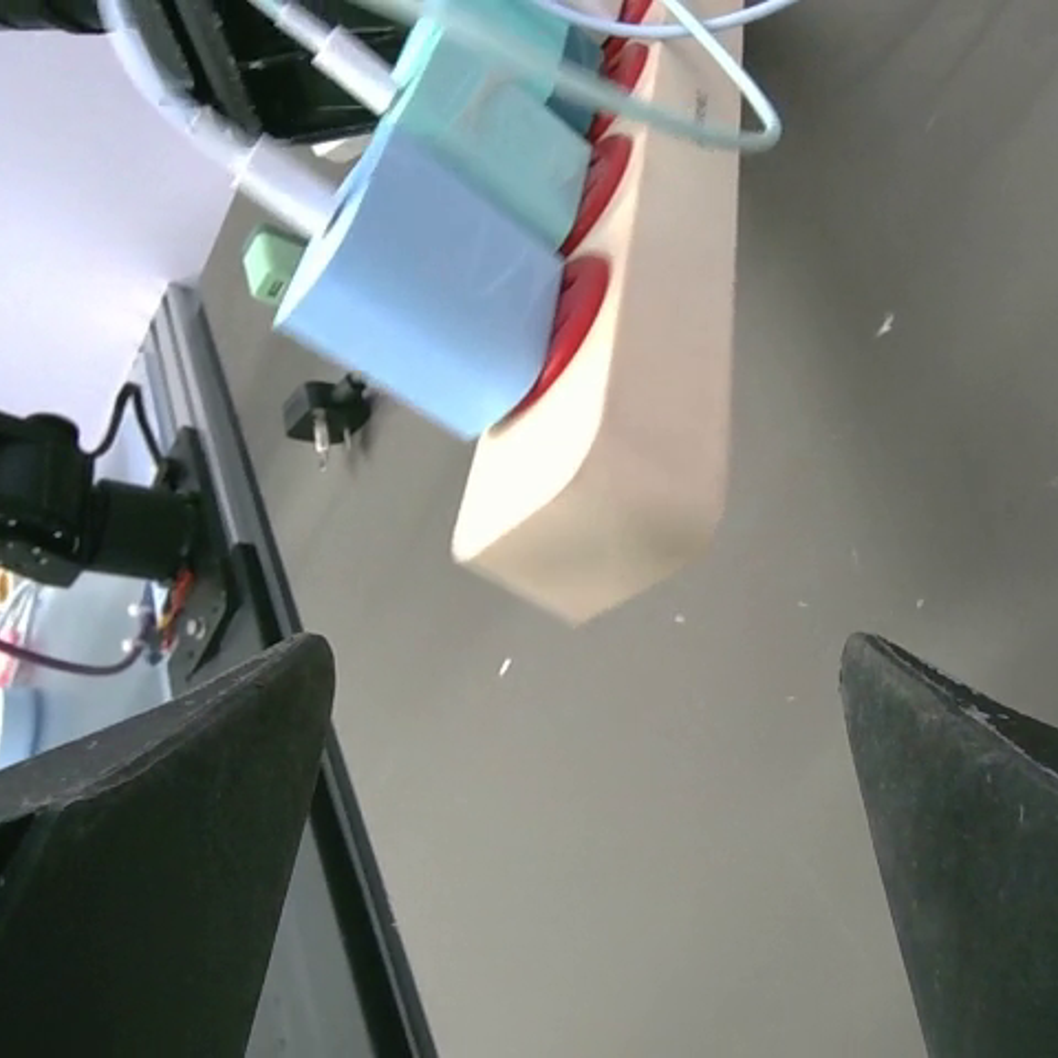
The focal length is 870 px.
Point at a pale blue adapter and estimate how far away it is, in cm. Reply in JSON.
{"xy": [424, 287], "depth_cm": 14.8}
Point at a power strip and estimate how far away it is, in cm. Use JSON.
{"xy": [596, 490], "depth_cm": 13.9}
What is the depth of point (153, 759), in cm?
9.0
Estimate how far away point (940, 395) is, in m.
0.23
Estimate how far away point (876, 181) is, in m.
0.25
